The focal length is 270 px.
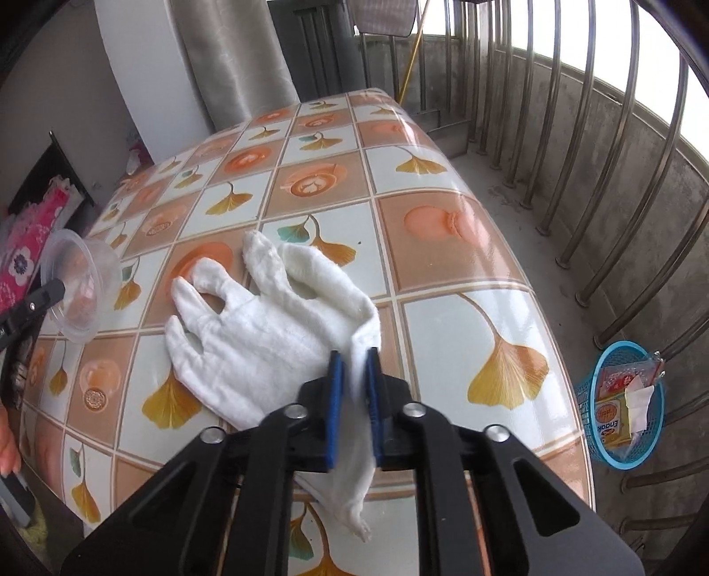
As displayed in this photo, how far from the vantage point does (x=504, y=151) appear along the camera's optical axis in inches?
37.44

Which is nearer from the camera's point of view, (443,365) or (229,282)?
(443,365)

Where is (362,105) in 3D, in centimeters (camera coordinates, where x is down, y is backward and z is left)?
(-32.7, -39.5, -1.8)

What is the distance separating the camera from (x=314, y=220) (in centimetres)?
20.8

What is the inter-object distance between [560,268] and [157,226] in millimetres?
1008

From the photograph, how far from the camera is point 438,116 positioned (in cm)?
113.4

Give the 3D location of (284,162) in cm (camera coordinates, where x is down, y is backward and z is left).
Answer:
(-15.2, -28.6, 7.8)

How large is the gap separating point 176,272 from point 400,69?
4.960 feet

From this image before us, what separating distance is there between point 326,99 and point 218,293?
0.49 meters

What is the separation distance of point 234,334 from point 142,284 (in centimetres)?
14.3

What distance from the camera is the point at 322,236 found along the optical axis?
7.69 inches

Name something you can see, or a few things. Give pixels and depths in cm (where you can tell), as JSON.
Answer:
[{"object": "blue mesh trash basket", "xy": [627, 403]}, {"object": "patterned tablecloth", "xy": [443, 283], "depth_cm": 15.2}, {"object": "white cloth glove", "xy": [266, 323], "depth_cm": 15.0}]

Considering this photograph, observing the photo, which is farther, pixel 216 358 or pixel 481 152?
pixel 481 152

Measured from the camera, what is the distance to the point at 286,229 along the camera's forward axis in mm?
209

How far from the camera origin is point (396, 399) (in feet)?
0.28

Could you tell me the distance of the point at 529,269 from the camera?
0.71 meters

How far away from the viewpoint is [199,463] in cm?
5.3

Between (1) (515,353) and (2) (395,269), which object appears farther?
(2) (395,269)
